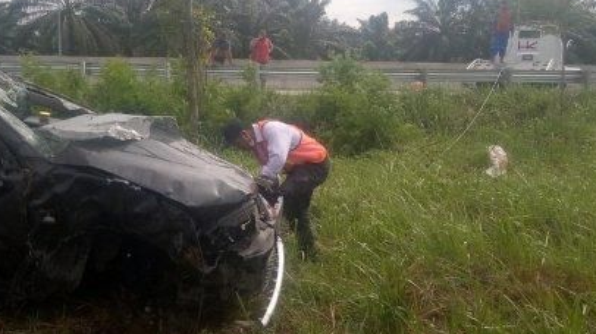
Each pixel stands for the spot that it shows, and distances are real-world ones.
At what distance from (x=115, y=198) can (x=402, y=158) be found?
19.2ft

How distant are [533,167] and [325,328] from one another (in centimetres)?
540

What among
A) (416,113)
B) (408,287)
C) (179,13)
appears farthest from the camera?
(416,113)

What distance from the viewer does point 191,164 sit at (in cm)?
357

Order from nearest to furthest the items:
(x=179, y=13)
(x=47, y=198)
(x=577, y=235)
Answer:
(x=47, y=198)
(x=577, y=235)
(x=179, y=13)

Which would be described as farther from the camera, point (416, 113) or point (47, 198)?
point (416, 113)

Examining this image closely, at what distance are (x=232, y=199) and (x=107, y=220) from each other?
2.09 ft

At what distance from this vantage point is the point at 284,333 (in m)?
3.62

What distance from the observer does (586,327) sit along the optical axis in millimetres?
3149

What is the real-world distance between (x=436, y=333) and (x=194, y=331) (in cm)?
124

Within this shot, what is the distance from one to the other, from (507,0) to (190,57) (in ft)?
33.1

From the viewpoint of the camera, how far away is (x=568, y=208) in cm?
509

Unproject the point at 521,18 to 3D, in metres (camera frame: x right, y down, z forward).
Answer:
(4.60, -3.08, 13.48)

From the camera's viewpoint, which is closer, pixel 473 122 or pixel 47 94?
pixel 47 94

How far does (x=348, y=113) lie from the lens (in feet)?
31.9

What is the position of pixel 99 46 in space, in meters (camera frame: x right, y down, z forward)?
(-8.21, -4.99, 26.05)

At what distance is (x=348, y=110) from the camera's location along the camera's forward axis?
9714mm

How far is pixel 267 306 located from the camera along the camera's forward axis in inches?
144

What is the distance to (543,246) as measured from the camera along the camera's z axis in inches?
169

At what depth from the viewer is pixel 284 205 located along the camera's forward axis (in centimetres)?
492

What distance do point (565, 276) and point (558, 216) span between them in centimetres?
129

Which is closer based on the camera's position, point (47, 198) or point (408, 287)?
point (47, 198)

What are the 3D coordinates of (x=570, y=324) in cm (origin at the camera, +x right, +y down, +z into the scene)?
(126, 73, 316)
